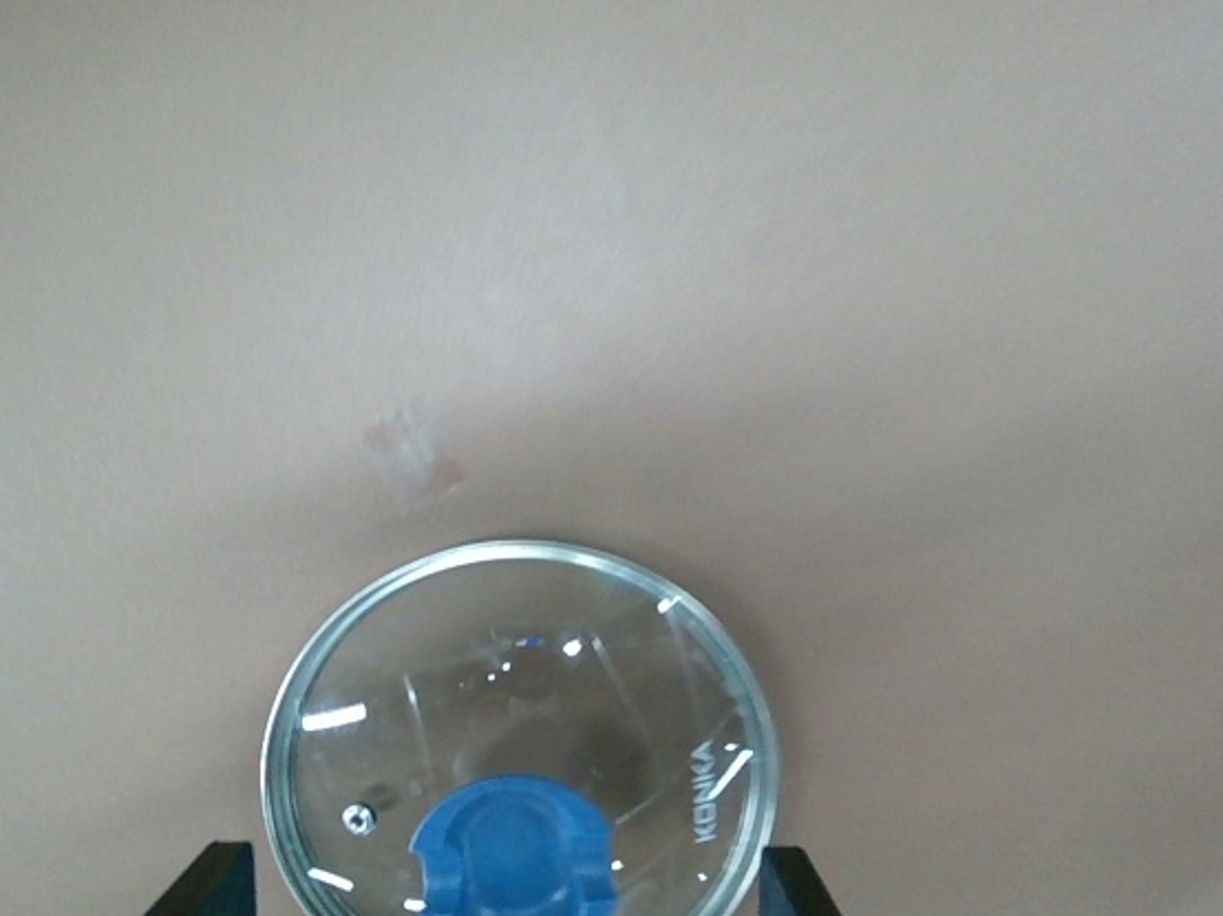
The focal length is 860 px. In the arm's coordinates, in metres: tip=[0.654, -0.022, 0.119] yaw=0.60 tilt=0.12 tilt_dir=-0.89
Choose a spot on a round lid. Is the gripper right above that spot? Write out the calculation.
Round lid: at (594, 700)
Where the gripper would land: (530, 647)
Offset right in the image ≈ 0.021 m
Offset up in the image ≈ -0.019 m
Image right, in the arm's axes = (cos(yaw), sin(yaw)) = (cos(0.60), sin(0.60)) = (0.825, 0.565)
Image up, in the arm's axes = (-sin(yaw), cos(yaw)) = (-0.565, 0.825)
Move = offset right × image right + offset up × image up = 0.021 × (0.825, 0.565) + (-0.019) × (-0.565, 0.825) = (0.028, -0.004) m
New position = tip + move = (0.654, -0.022) + (0.028, -0.004) = (0.682, -0.026) m
Length of the move = √(0.028² + (-0.004)²) = 0.028 m
Lined up (within 0.02 m)? 0.028 ≥ 0.02, so no
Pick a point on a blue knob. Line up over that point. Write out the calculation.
Blue knob: at (511, 848)
Where the gripper would land: (530, 647)
Offset right in the image ≈ -0.006 m
Offset up in the image ≈ -0.042 m
Image right, in the arm's axes = (cos(yaw), sin(yaw)) = (cos(0.60), sin(0.60)) = (0.825, 0.565)
Image up, in the arm's axes = (-sin(yaw), cos(yaw)) = (-0.565, 0.825)
Move = offset right × image right + offset up × image up = -0.006 × (0.825, 0.565) + (-0.042) × (-0.565, 0.825) = (0.019, -0.038) m
New position = tip + move = (0.654, -0.022) + (0.019, -0.038) = (0.673, -0.060) m
Length of the move = √(0.019² + (-0.038)²) = 0.042 m
Lined up to begin with (within 0.02 m)? 0.042 ≥ 0.02, so no
